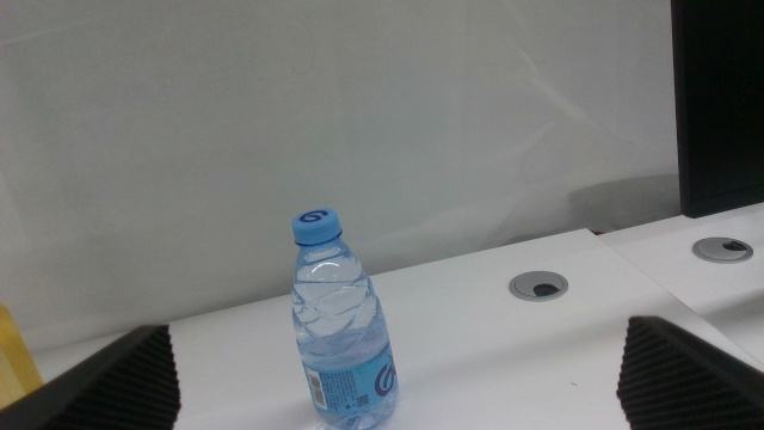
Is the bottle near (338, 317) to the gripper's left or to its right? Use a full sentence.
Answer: Measured against the claw, the bottle near (338, 317) lies left.
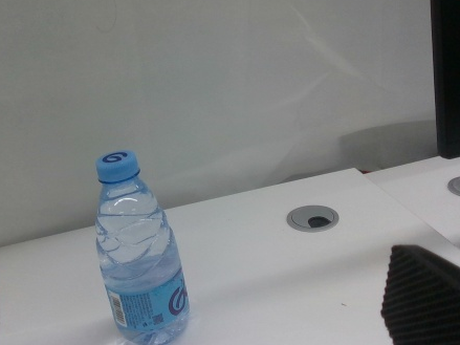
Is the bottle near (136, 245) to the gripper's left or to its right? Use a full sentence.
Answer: Measured against the claw, the bottle near (136, 245) lies left.
